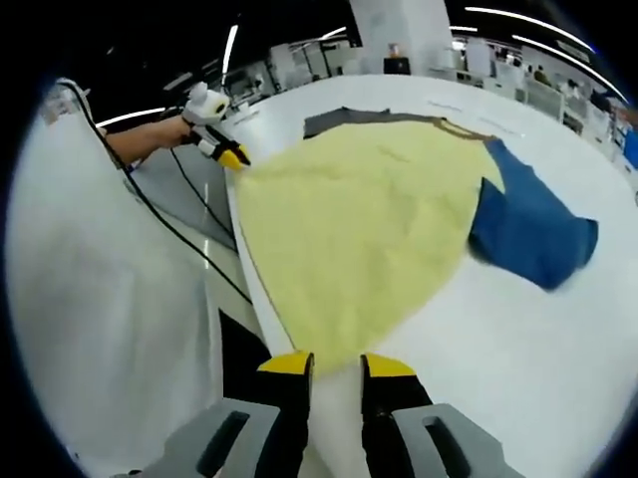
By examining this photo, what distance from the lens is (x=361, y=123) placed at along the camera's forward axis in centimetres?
37.5

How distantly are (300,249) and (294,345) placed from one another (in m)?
0.090

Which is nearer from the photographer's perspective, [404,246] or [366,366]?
[366,366]

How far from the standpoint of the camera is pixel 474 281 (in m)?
0.134

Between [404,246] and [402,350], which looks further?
[404,246]

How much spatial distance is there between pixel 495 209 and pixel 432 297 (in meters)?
0.114

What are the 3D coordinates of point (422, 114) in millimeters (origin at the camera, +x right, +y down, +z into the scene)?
(212, -322, 370)

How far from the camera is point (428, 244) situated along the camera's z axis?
0.163m

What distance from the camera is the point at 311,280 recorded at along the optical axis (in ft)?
0.568

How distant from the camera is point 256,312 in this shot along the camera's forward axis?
0.552ft

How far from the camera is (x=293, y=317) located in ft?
0.513

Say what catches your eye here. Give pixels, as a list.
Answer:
- blue sleeve [533,234]

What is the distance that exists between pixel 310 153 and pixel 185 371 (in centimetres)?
35.6

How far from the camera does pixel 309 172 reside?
0.288m

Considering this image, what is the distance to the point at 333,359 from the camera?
0.423 feet

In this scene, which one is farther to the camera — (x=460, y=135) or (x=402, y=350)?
(x=460, y=135)

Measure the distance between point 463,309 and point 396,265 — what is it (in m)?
0.063

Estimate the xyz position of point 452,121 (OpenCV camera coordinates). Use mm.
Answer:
(255, -276, 320)
